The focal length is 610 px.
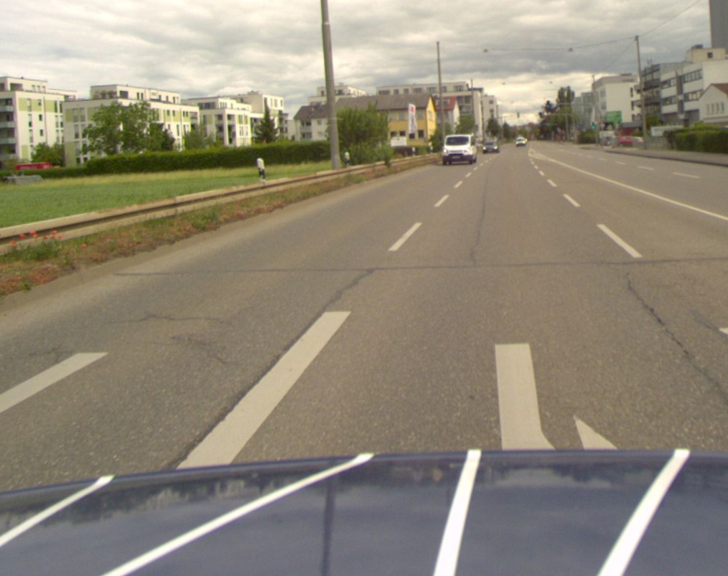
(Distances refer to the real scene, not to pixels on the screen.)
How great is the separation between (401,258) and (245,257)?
2430mm

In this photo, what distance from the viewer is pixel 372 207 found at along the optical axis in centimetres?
1559

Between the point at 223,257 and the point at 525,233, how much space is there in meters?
4.88

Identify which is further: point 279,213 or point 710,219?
point 279,213

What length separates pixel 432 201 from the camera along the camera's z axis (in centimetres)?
1649

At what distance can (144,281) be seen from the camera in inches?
341

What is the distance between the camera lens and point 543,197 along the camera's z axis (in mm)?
16291

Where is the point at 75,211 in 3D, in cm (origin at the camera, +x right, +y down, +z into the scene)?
(-1399, -416, 3383)

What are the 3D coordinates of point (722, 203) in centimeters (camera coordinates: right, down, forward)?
(828, -177, 1289)

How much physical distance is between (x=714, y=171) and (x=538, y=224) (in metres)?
16.5

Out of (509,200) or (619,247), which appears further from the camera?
(509,200)

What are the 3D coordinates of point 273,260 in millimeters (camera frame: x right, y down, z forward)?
(-1210, -434, 9382)

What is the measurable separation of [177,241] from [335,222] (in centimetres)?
378

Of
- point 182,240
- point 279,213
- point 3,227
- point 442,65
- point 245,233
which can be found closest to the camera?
point 182,240

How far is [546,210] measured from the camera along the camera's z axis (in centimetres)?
1357

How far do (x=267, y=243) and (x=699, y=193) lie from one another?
11.6 metres

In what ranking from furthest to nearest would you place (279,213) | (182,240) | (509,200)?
(509,200), (279,213), (182,240)

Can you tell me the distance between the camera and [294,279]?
26.5 ft

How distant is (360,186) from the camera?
70.6 feet

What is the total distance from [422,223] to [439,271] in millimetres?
4655

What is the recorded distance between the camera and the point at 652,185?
716 inches

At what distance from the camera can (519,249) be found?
29.5 feet

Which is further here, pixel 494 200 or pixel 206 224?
pixel 494 200
